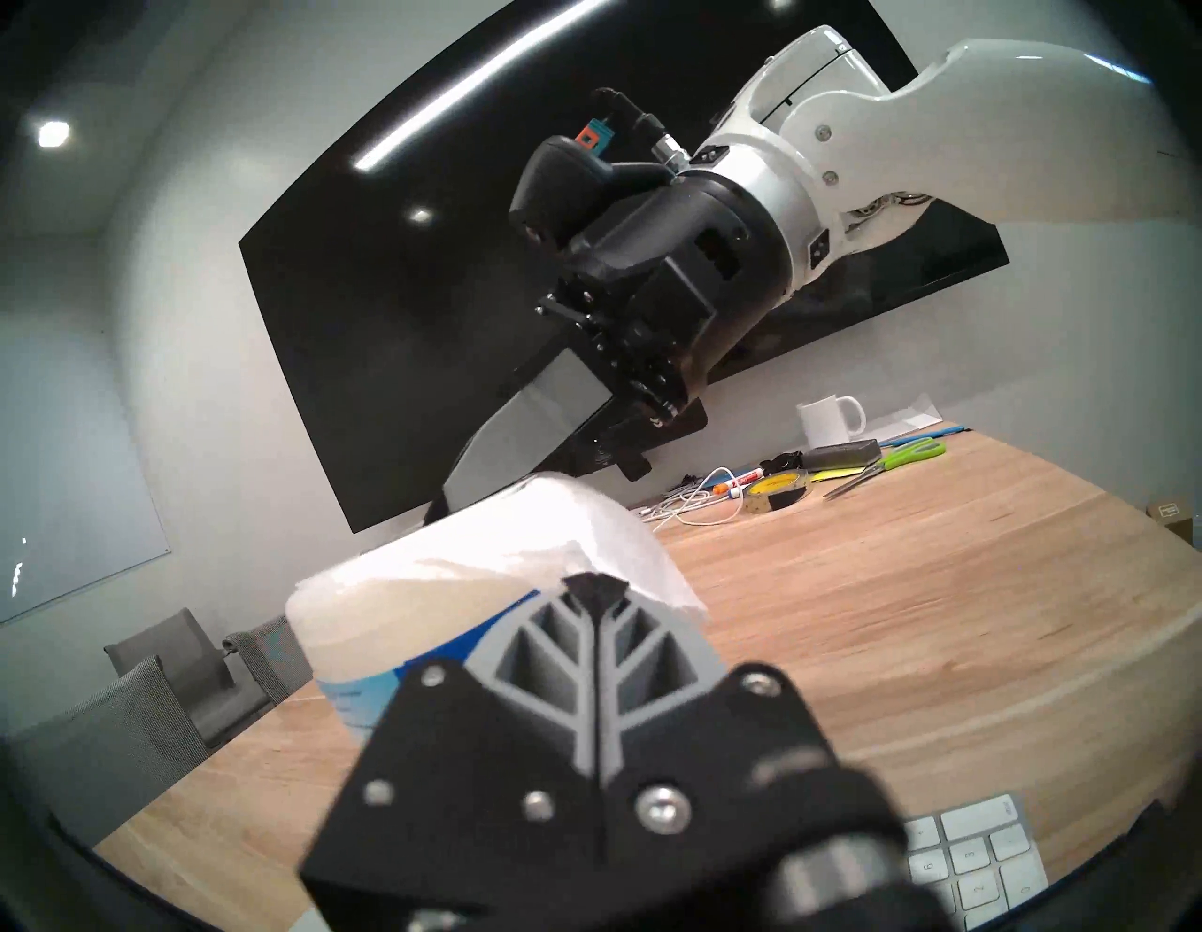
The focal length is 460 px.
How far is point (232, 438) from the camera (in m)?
1.526
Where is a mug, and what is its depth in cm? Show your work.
Pixel: (824, 422)
Edges: (804, 429), (864, 411)
Size in the image = √((864 − 804)² + (429 − 411)²) = 63 px
Physical size ≈ 12.0 cm
Depth = focal length × physical size ÷ size in the image = 460 × 12.0 ÷ 63 = 87.6 cm
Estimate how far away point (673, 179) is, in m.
0.182
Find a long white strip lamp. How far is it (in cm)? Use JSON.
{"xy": [578, 11], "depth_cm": 77.9}
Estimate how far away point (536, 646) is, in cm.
9.4
